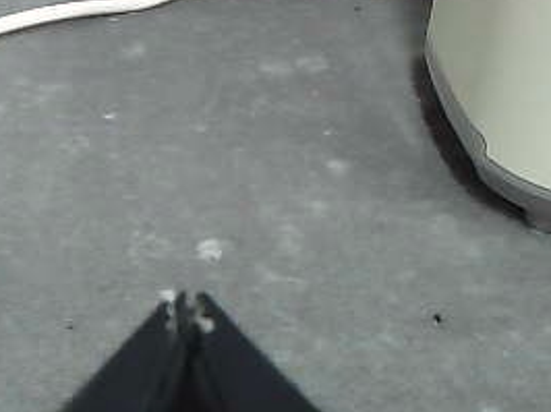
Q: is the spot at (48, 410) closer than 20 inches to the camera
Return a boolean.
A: True
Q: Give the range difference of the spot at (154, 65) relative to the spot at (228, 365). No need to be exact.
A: Around 13 inches
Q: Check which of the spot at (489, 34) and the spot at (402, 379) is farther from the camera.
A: The spot at (489, 34)
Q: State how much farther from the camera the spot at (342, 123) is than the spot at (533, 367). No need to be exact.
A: Around 4 inches
